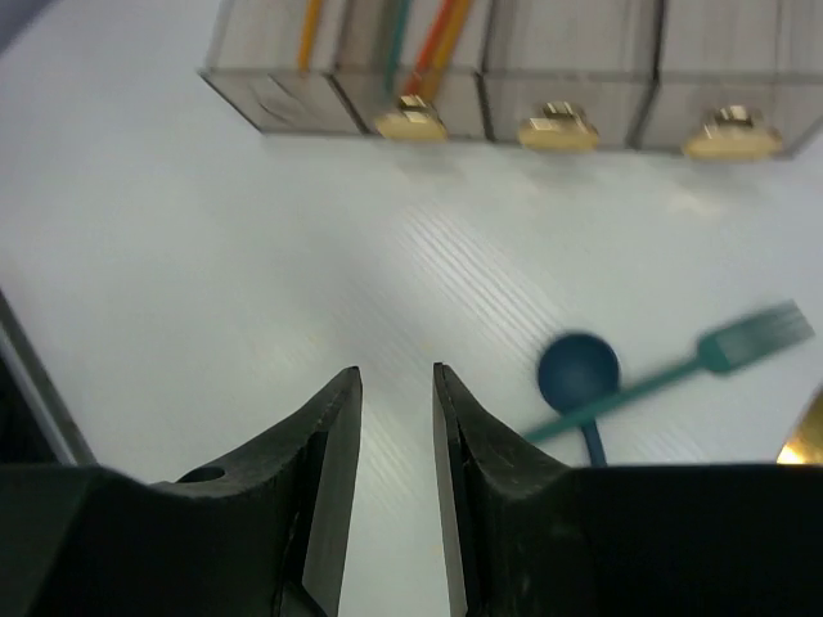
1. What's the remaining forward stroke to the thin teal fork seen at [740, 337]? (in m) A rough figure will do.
0.07 m.
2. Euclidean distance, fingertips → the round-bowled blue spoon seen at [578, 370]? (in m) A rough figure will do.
0.13 m.
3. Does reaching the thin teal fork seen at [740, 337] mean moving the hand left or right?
Right.
